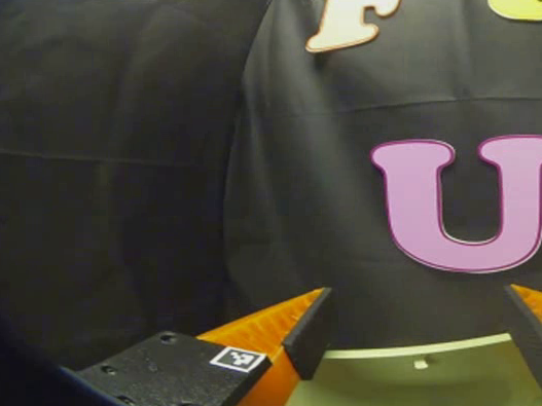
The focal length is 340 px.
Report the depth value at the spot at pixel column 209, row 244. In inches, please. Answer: It's roughly 27.4in from the lens.
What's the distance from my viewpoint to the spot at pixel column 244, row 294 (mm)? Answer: 745mm, roughly.
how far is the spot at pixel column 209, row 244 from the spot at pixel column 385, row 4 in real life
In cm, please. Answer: Best guess: 70.0cm.
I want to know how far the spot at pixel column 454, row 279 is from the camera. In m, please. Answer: Around 0.494m.
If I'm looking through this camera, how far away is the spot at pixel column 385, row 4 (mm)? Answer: Depth: 557mm.
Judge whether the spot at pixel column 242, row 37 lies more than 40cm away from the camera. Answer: Yes
